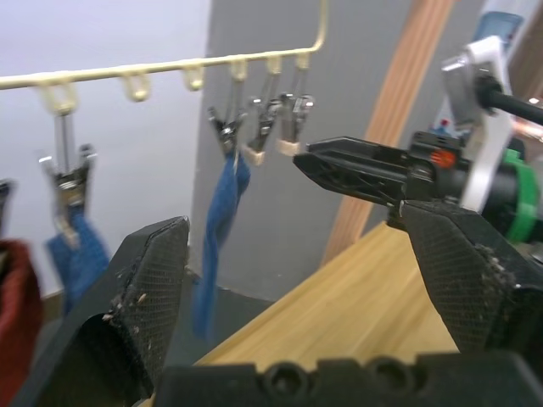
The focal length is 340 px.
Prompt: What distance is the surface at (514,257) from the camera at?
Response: 6.7 cm

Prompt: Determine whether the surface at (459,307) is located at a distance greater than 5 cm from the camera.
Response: Yep

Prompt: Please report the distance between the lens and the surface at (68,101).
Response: 16.7 cm

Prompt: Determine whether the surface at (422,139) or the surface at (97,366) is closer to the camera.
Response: The surface at (97,366)

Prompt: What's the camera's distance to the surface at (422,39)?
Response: 38.6 cm

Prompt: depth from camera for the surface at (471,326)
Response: 7.2 cm

